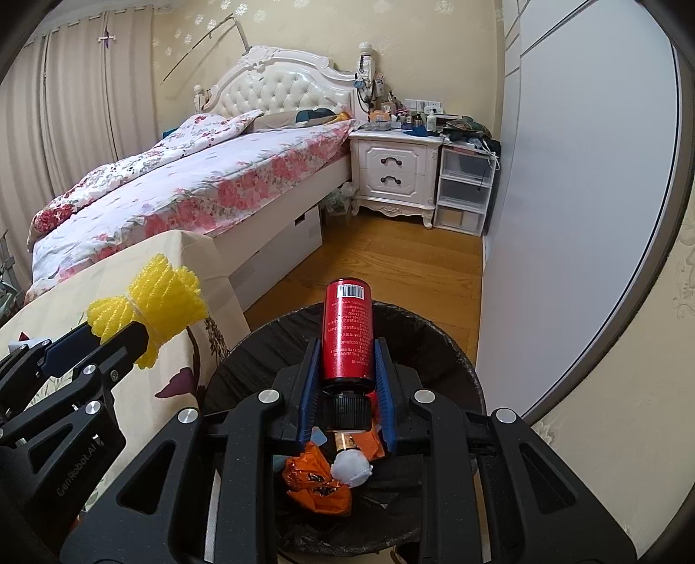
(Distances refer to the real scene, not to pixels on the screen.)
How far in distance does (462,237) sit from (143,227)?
157.6 cm

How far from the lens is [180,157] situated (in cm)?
117.8

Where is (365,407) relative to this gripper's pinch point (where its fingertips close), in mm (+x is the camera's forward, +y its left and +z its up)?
(-28, -6, -16)

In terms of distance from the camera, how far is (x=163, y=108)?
207.7 centimetres

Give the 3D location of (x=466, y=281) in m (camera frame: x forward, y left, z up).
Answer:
(1.210, -0.572, -0.004)

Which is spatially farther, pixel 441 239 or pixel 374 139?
pixel 441 239

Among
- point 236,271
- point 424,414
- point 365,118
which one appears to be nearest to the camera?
point 424,414

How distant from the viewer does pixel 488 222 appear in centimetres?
146.5

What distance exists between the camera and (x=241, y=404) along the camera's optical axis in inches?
2.85

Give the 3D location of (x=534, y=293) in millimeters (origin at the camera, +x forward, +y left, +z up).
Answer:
(463, -388, -27)

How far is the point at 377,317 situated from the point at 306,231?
107.5 cm

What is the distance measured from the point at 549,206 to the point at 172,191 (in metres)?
0.969

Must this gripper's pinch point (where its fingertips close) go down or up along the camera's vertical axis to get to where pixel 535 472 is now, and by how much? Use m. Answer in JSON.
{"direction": "down", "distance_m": 0.016}

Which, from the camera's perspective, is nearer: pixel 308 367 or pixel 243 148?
pixel 308 367

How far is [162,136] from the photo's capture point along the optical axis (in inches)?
87.72

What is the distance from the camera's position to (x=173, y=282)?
5.07 inches

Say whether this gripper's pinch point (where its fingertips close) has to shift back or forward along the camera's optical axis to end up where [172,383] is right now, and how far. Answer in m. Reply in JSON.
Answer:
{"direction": "forward", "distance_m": 0.029}

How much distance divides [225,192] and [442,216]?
1.261 m

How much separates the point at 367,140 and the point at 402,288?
2.883ft

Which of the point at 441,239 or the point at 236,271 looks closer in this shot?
the point at 236,271

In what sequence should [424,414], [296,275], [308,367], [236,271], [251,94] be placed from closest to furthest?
[424,414] → [308,367] → [236,271] → [296,275] → [251,94]

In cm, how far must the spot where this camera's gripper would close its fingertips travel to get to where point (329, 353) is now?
2.2

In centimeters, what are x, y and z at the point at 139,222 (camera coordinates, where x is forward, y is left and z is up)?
(52.1, 53.6, 14.9)

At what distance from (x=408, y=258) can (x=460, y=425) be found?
4.394 feet

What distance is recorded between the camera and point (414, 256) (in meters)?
1.377

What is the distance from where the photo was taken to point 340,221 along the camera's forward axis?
1.592 metres

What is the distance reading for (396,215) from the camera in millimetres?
1633
